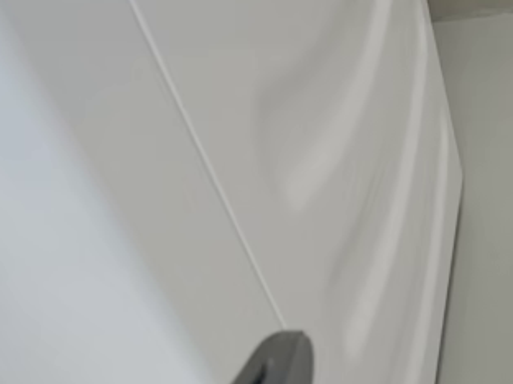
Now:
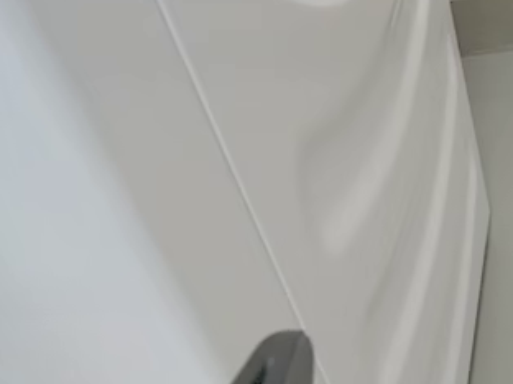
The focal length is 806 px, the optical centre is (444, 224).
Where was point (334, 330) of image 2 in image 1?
[300, 291]
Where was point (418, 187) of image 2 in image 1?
[388, 148]
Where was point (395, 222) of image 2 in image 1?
[363, 182]
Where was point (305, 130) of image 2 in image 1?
[265, 83]
